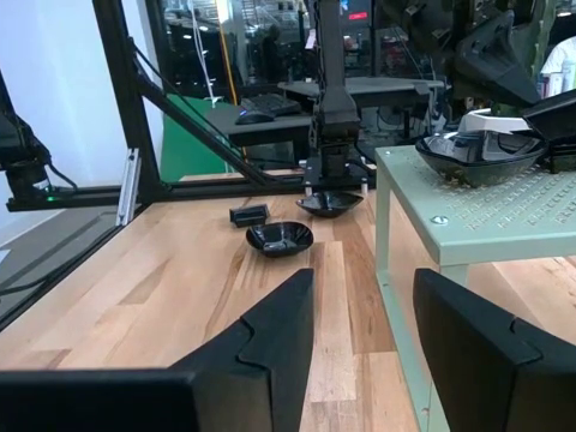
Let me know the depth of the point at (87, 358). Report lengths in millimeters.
Around 372 mm.
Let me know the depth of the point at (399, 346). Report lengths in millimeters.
Around 335 mm.
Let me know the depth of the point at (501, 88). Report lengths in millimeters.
Around 312 mm.
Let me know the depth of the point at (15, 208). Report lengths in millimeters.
Around 832 mm.
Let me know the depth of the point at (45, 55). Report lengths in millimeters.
Around 2736 mm.
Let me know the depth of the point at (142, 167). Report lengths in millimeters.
Around 763 mm.
